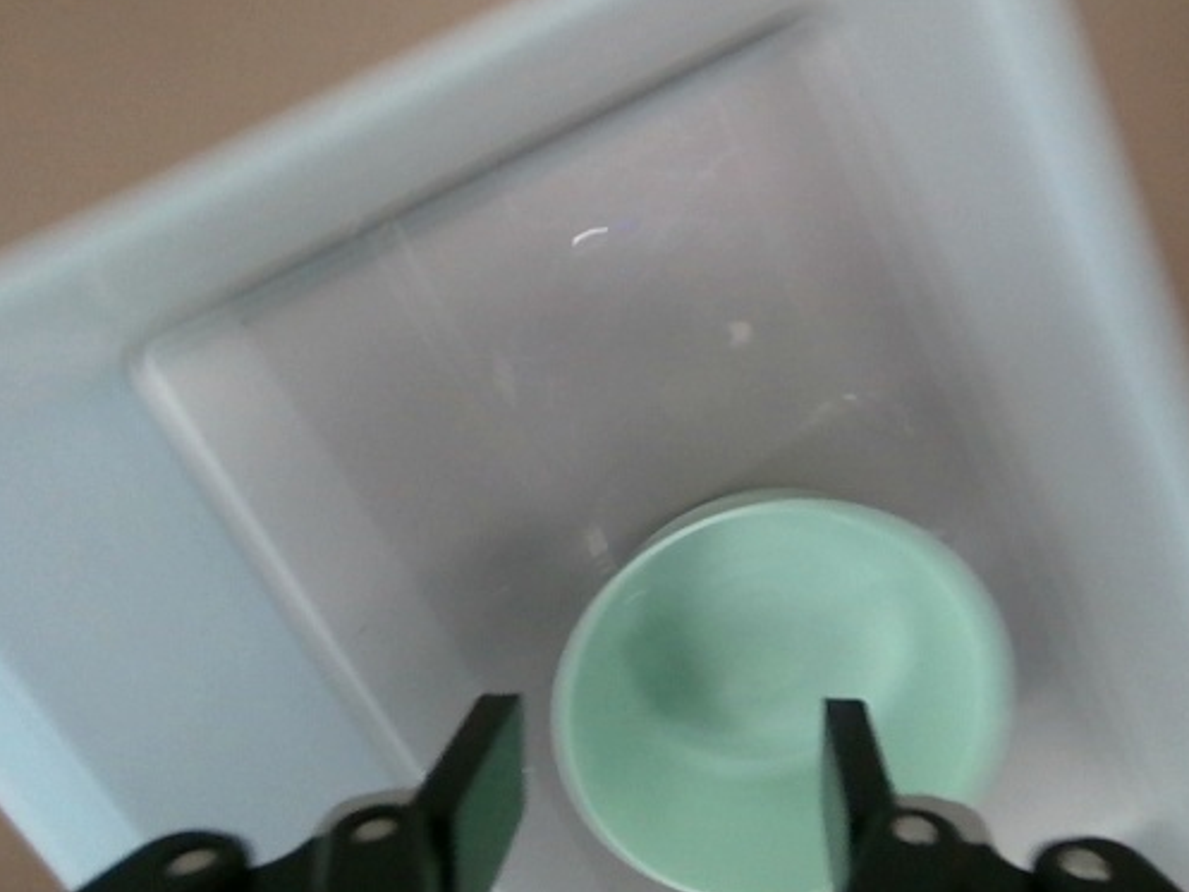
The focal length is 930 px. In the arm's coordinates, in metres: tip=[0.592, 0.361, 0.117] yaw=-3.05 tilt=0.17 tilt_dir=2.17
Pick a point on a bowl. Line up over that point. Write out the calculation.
Bowl: at (783, 682)
Where the gripper would land: (662, 506)
Offset right in the picture ≈ 0.037 m
Offset up in the picture ≈ -0.062 m
Picture right, in the arm's axes = (cos(yaw), sin(yaw)) = (cos(-3.05), sin(-3.05)) = (-0.996, -0.091)
Picture up, in the arm's axes = (-sin(yaw), cos(yaw)) = (0.091, -0.996)
Move = offset right * picture right + offset up * picture up = 0.037 * (-0.996, -0.091) + (-0.062) * (0.091, -0.996) = (-0.042, 0.058) m
Goal = tip + move = (0.592, 0.361) + (-0.042, 0.058) = (0.550, 0.419) m
Length of the move = sqrt((-0.042)^2 + 0.058^2) = 0.072 m
Lined up already (within 0.02 m)? 0.072 >= 0.02, so no
